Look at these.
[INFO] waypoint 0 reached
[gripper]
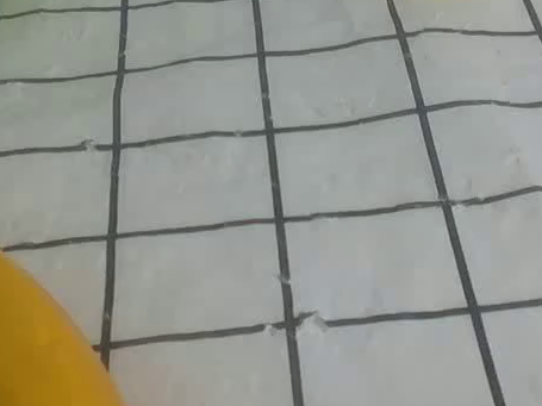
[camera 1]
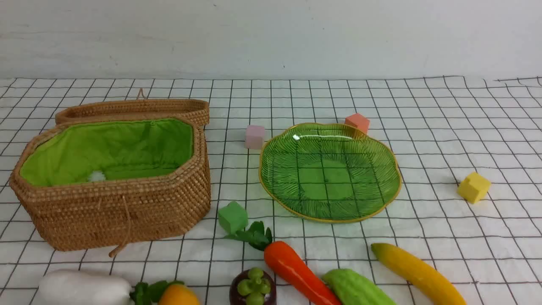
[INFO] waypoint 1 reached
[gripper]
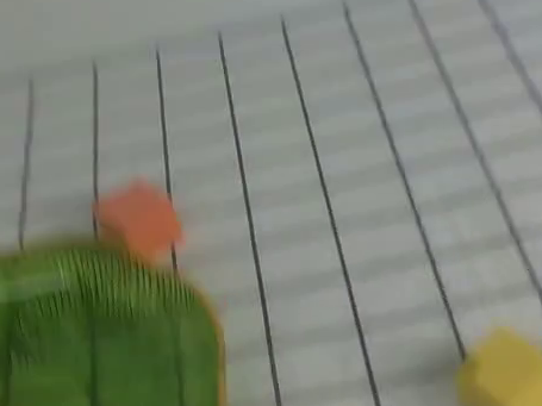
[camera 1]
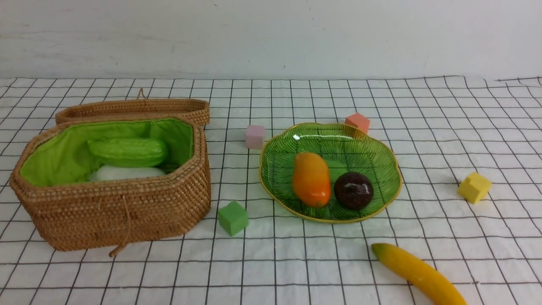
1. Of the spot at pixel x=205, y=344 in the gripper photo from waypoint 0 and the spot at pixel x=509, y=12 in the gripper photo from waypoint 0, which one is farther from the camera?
spot at pixel x=509, y=12 in the gripper photo from waypoint 0
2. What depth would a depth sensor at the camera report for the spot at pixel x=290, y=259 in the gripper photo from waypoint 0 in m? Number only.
0.294
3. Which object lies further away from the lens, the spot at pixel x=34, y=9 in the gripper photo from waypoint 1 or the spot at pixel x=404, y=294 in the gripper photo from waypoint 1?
spot at pixel x=34, y=9 in the gripper photo from waypoint 1
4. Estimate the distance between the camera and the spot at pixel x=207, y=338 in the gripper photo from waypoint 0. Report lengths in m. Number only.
0.276
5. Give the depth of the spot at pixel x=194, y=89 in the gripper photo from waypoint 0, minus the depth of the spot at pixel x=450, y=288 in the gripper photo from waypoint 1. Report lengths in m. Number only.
-0.129
